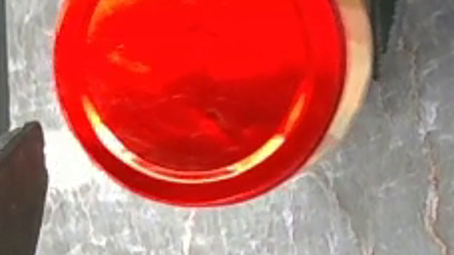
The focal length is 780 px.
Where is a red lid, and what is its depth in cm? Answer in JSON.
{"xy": [200, 58], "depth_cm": 16.4}
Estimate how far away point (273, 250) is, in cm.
30.0
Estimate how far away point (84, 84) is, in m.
0.167
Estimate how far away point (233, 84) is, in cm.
16.3
